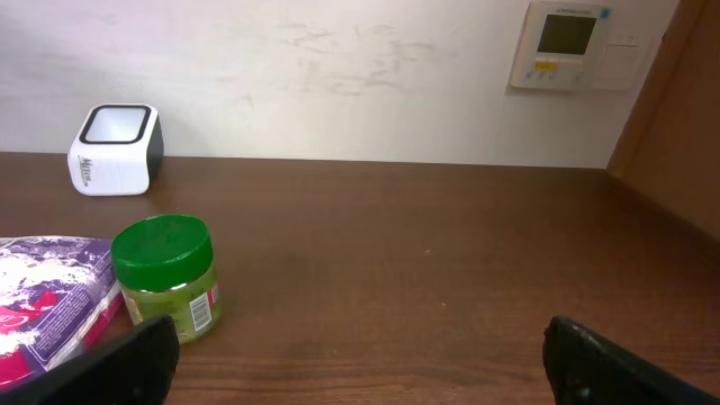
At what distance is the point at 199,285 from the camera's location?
26.6cm

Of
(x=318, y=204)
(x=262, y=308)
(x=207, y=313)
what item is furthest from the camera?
(x=318, y=204)

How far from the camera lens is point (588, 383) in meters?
0.08

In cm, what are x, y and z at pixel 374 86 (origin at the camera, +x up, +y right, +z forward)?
(18.5, 2.8, 58.6)

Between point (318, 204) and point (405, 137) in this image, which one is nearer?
point (318, 204)

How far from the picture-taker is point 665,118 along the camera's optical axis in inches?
23.82

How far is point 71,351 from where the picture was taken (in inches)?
9.44

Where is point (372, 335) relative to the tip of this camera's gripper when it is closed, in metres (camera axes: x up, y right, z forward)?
(-0.079, 0.014, 0.213)

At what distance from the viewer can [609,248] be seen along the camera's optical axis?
460 millimetres

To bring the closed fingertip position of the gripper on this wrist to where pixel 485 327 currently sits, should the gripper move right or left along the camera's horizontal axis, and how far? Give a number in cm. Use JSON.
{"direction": "right", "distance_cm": 11.5}

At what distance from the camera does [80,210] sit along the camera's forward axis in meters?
0.44

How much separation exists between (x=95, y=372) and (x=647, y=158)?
80.4 centimetres

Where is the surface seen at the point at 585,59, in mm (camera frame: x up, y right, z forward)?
(236, 380, 601)

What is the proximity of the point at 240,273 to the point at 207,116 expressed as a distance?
32.3cm

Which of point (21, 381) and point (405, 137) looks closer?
point (21, 381)

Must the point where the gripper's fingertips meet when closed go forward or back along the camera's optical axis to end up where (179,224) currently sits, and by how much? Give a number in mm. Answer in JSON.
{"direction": "forward", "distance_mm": 190}

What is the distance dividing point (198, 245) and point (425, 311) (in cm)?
20.5

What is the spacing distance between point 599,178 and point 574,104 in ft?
0.48

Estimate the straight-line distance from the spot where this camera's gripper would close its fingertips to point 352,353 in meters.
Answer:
0.21

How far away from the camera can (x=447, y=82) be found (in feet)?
1.96

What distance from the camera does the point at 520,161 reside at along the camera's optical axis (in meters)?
0.68

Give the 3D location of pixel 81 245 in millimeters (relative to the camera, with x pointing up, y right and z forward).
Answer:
(-36, -223, 293)

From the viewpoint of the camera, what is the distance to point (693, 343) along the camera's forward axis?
0.33 meters

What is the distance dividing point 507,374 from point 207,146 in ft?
1.76

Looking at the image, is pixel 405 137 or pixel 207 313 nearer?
pixel 207 313

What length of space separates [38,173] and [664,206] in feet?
3.14

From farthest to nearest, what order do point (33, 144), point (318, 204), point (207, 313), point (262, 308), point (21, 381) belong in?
point (33, 144) → point (318, 204) → point (262, 308) → point (207, 313) → point (21, 381)
